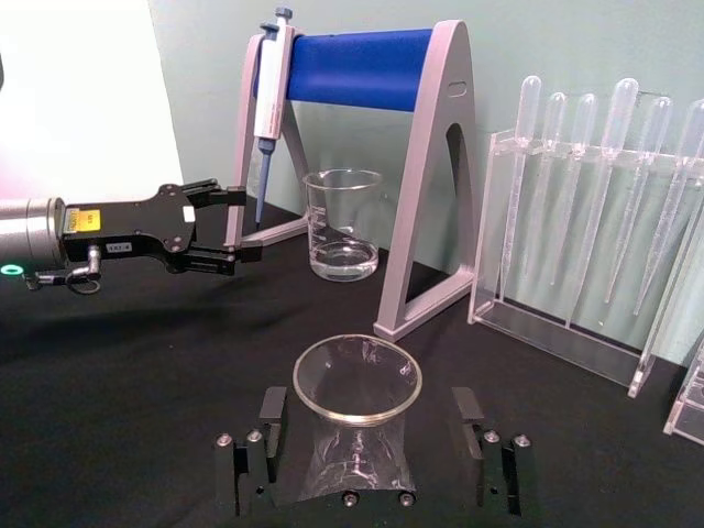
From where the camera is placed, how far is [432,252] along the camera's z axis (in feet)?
1.787

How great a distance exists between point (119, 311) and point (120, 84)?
2.126 feet

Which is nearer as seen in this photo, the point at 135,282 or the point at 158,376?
the point at 158,376

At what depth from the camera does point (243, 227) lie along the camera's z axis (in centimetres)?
64.7

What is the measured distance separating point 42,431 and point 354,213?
0.340 metres

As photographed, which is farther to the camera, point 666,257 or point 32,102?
point 32,102

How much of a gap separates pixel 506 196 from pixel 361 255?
0.186 metres

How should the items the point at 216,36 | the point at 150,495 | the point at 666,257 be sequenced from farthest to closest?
the point at 216,36 > the point at 666,257 > the point at 150,495

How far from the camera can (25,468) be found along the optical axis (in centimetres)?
29.0

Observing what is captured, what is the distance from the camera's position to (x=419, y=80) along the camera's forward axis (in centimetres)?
36.3

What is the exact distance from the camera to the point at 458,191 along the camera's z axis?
0.440m

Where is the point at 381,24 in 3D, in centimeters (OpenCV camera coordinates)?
(3.6, -27.4, 49.1)

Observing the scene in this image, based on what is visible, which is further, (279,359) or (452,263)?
(452,263)

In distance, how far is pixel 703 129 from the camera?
0.894 ft

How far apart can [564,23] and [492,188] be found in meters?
0.146

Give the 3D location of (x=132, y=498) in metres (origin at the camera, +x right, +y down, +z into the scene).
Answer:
(-0.136, 0.147, 0.269)

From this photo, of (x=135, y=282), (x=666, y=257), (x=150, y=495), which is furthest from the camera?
(x=135, y=282)

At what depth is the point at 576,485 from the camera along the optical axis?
27.5 cm

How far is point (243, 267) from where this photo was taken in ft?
1.808

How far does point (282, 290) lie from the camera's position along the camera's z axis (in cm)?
50.0

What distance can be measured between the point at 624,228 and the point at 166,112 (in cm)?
94.5

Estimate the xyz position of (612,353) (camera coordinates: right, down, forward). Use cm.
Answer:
(23.3, 7.9, 38.1)

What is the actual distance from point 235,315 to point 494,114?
13.12 inches
